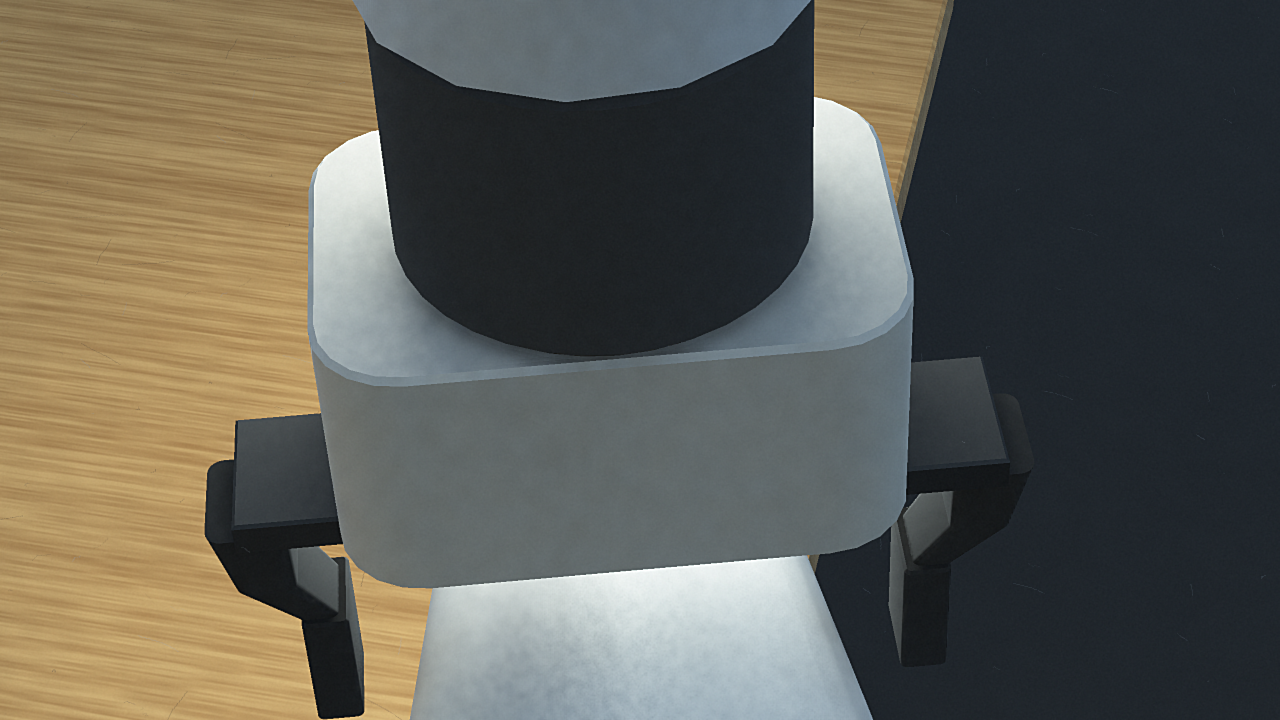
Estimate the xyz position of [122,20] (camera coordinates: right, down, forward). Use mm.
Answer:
(-243, -159, 1286)

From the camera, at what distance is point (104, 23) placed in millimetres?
1284

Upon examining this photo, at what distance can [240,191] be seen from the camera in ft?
3.862

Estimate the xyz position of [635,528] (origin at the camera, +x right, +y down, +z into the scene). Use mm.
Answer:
(-1, 24, 390)

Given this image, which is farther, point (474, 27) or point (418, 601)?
point (418, 601)

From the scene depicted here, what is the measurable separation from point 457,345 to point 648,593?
74mm

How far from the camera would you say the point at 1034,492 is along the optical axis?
2.282 meters

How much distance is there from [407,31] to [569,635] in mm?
120

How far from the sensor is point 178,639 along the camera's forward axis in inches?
37.86

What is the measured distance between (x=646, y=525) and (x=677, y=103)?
2.95 inches

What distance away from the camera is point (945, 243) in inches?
100.75

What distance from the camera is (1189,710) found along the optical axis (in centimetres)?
208.5

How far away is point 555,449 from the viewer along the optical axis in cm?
37.8

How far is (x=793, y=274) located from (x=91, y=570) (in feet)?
2.143

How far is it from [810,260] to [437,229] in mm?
55

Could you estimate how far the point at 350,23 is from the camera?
1.285 m

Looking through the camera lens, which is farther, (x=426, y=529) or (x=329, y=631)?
(x=329, y=631)

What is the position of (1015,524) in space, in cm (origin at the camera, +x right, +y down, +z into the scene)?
(30.8, 13.5, 225.1)

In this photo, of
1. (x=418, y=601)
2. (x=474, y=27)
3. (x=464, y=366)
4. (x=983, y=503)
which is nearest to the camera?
(x=474, y=27)

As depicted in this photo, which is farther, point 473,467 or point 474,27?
point 473,467

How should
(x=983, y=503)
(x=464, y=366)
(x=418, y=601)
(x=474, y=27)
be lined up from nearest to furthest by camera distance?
(x=474, y=27)
(x=464, y=366)
(x=983, y=503)
(x=418, y=601)

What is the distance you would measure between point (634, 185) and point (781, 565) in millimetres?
121

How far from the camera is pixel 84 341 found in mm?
1094
